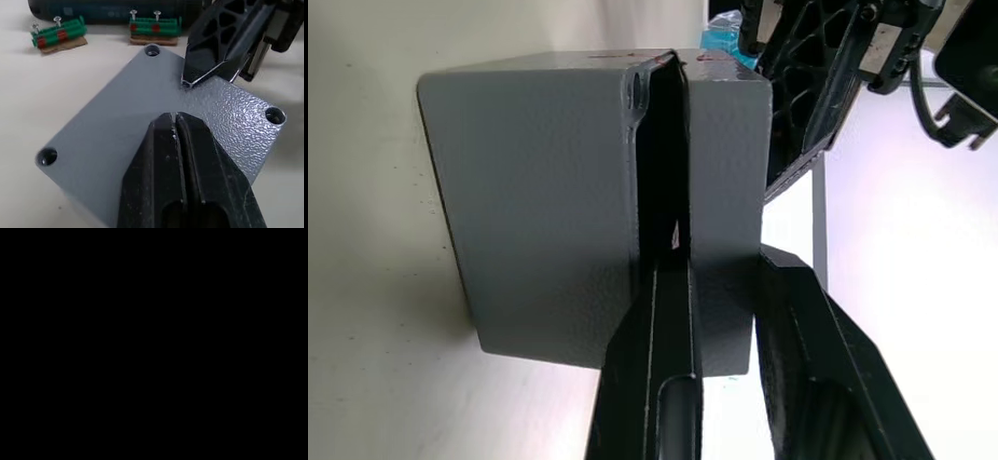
What distance is point <226, 163> from the camera at? In centimeters, please.
Answer:
6.9 cm
From where this photo was taken, how far away is point <75, 225>? In centimeters, please.
Answer:
13.7 cm
Say which is more distant from the camera: point <273, 45> or point <176, 114>.
Answer:
Point <273, 45>
Estimate the real-world distance between the lid near <135, 101> and point <273, 45>. In centimeters, please.
Answer:
9.8 cm
How far from the camera would you say the lid near <135, 101> is? In centimeters, please.
Answer:
11.2 cm
Measure point <277, 6> to point <121, 25>, straight line. In centimeters, please.
Answer:
15.5 cm
Is point <121, 25> nearer to the point the photo was taken from than point <277, 6>? (yes/no)
Answer:
No
